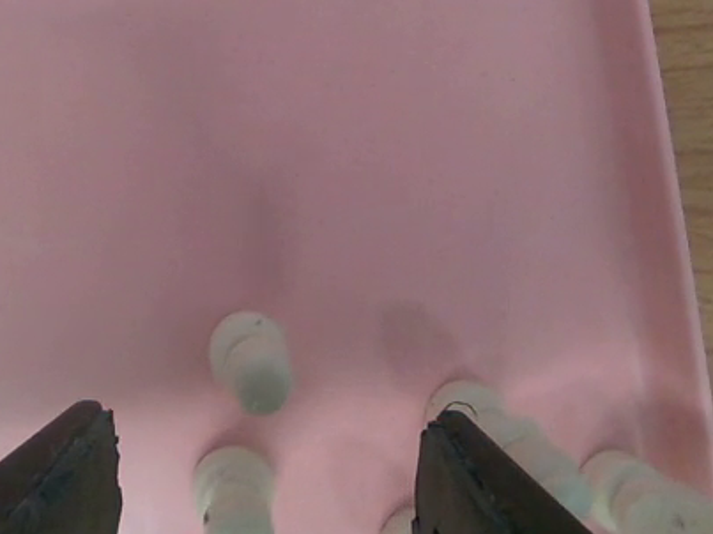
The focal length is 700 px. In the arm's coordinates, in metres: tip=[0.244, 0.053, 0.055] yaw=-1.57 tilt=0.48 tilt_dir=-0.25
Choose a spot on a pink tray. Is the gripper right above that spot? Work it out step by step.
Pink tray: pixel (92, 68)
Spot straight below the gripper: (249, 376)
Offset right in the picture ≈ -0.031 m
Offset up in the picture ≈ 0.060 m
Picture right, in the arm's axes = (cos(yaw), sin(yaw)) = (cos(-1.57), sin(-1.57)) = (0.001, -1.000)
Picture up, in the arm's axes = (-sin(yaw), cos(yaw)) = (1.000, 0.001)
Move = offset right × picture right + offset up × picture up = -0.031 × (0.001, -1.000) + 0.060 × (1.000, 0.001) = (0.060, 0.031) m
New position = tip + move = (0.244, 0.053) + (0.060, 0.031) = (0.304, 0.084) m
Distance to move = √(0.060² + 0.031²) = 0.068 m
Lined up (within 0.02 m)? 0.068 ≥ 0.02, so no
